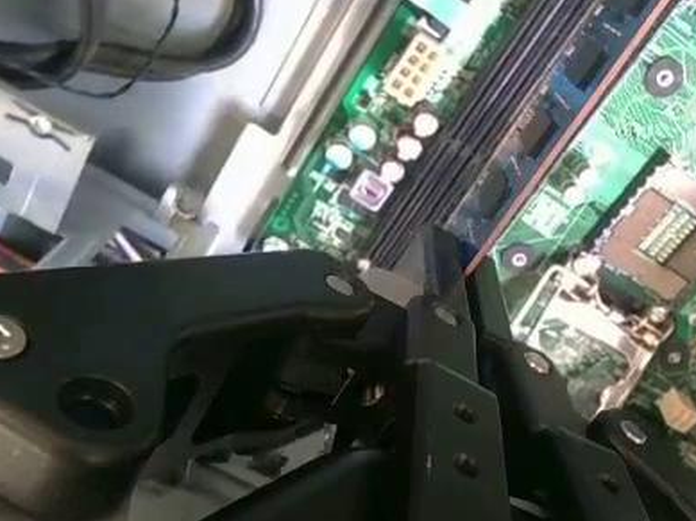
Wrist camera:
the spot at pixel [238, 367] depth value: 10.5 cm.
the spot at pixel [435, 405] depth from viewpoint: 9.0 cm.
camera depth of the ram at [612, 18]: 14.1 cm.
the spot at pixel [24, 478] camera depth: 6.6 cm.
